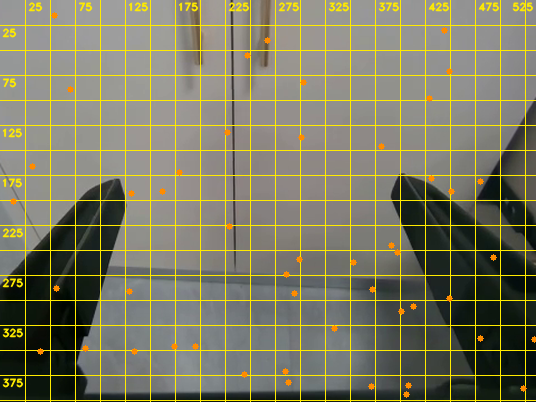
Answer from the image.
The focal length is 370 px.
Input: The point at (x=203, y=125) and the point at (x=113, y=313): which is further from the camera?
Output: the point at (x=113, y=313)
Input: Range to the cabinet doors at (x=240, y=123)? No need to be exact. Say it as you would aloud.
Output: twenty inches
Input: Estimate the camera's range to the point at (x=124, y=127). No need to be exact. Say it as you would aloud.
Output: twenty inches
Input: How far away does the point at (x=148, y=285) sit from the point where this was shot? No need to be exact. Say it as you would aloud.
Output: thirty-two inches
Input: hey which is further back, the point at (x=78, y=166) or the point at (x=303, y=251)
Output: the point at (x=303, y=251)
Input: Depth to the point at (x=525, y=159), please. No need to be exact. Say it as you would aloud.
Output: twenty-one inches
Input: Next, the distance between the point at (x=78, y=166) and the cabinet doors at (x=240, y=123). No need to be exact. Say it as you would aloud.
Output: eleven inches
